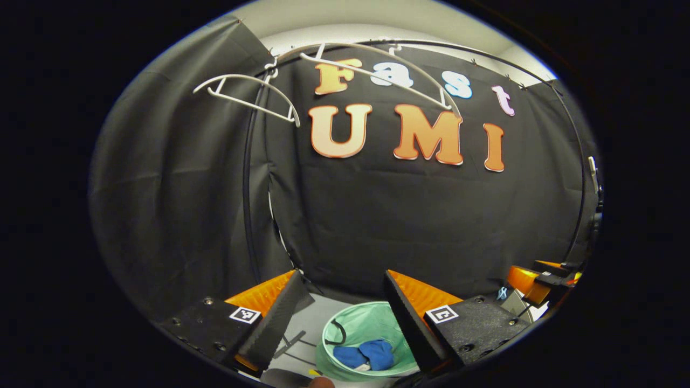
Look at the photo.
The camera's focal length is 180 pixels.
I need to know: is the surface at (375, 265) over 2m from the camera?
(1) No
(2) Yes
1
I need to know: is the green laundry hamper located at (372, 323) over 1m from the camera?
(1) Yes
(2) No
2
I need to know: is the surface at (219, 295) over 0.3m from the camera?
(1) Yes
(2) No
1
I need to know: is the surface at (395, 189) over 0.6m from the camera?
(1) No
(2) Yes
2
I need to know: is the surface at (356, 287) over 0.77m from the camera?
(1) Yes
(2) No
1
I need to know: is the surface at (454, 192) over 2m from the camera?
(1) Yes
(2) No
2
